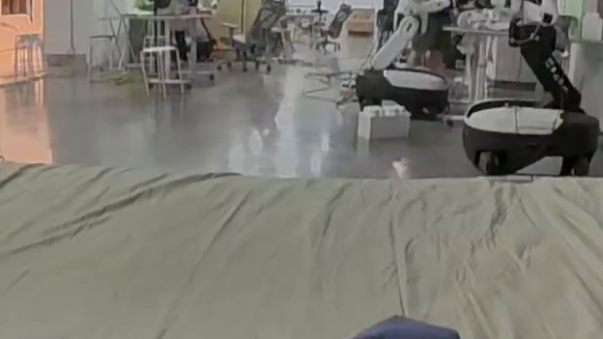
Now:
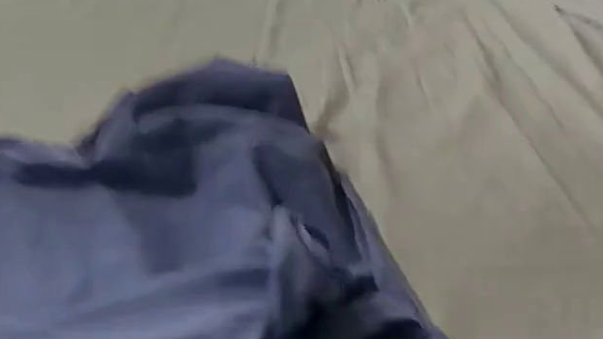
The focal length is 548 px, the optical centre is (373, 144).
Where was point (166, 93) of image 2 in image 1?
out of view
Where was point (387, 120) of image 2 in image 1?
out of view
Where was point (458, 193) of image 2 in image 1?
out of view
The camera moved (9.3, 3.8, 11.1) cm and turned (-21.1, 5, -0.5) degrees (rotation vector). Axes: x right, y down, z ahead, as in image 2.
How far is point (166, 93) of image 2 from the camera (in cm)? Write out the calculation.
Same point in image 1: out of view, so can't triangulate
Depth: about 34.6 cm
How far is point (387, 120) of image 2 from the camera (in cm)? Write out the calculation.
Same point in image 1: out of view, so can't triangulate
Depth: about 44.7 cm
